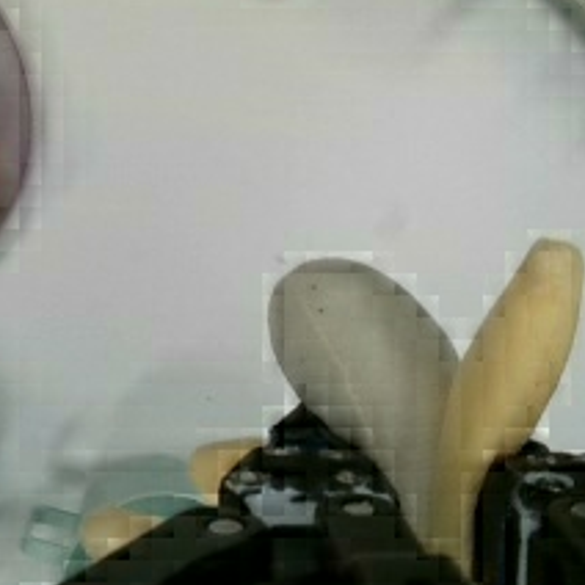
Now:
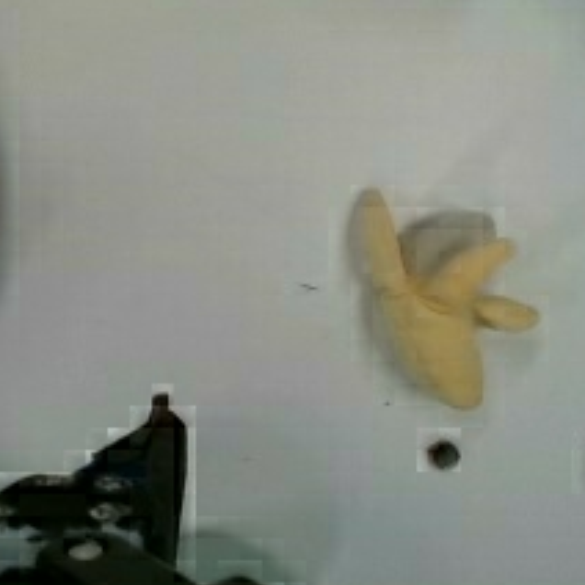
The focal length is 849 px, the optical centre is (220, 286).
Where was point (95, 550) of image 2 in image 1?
on the gripper
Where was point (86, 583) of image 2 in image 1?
on the gripper
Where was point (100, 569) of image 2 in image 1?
on the gripper
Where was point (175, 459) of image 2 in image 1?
on the gripper
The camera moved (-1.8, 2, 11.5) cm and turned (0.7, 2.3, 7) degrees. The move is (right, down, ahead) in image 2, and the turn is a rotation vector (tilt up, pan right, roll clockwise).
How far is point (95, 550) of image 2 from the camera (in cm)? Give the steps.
In image 1: it moves with the camera, so can't triangulate
Depth by eye ≈ 10.0 cm
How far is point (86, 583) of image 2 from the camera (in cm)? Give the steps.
In image 1: it moves with the camera, so can't triangulate
Depth by eye ≈ 9.3 cm
